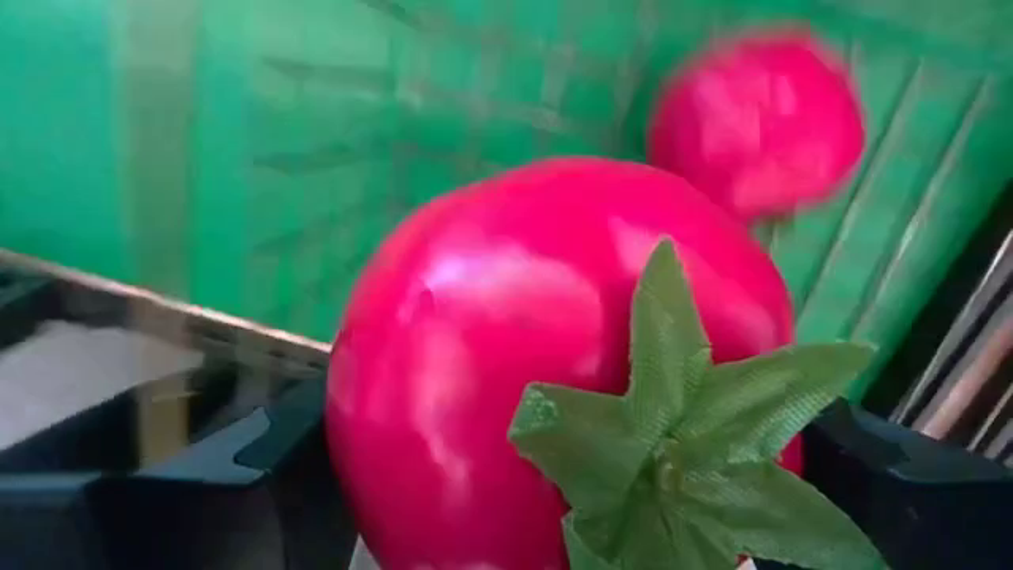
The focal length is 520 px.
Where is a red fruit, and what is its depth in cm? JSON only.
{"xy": [486, 311], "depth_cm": 7.0}
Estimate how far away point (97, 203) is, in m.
0.251
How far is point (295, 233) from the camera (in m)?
0.258
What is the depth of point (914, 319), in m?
0.256
